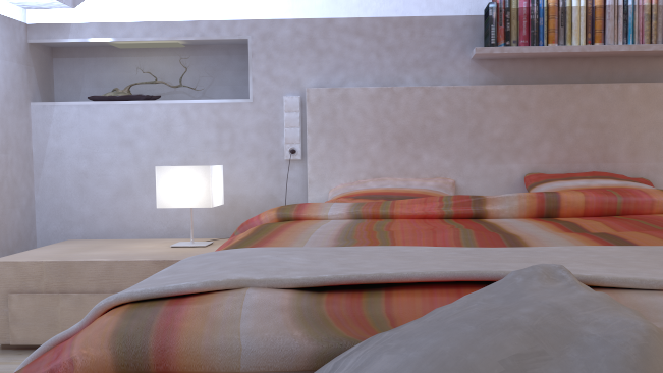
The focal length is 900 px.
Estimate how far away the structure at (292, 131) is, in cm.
411.0
